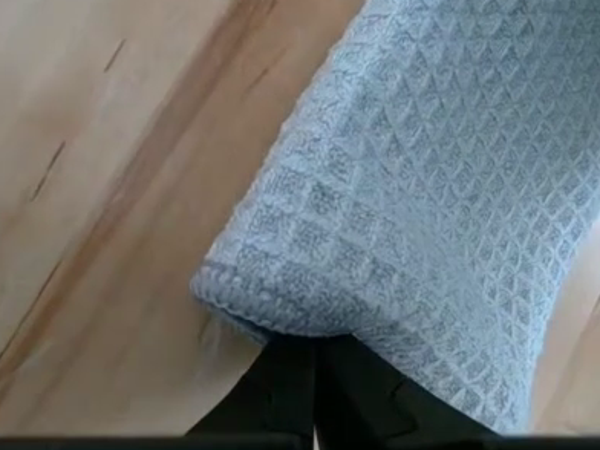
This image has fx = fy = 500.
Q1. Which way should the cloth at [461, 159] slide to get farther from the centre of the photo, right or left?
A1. right

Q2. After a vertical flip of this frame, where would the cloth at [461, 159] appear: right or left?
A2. right

